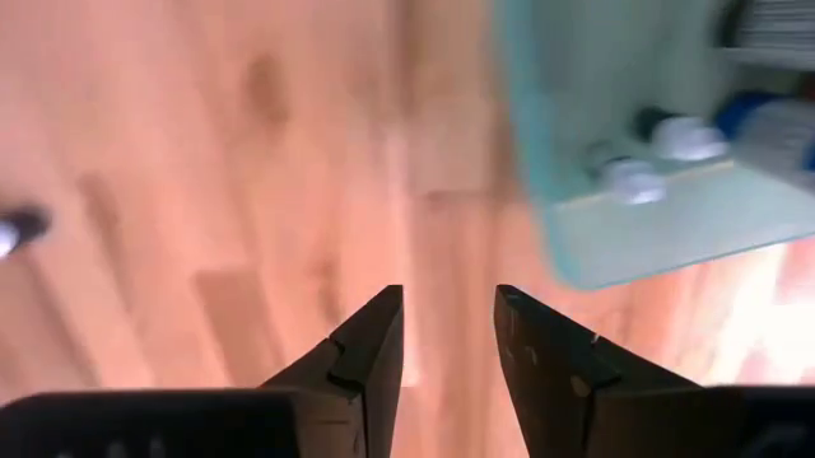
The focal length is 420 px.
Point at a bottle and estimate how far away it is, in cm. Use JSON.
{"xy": [624, 173], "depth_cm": 21.8}
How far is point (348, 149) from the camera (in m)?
0.212
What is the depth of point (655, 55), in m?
0.195
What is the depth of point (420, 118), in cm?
20.6
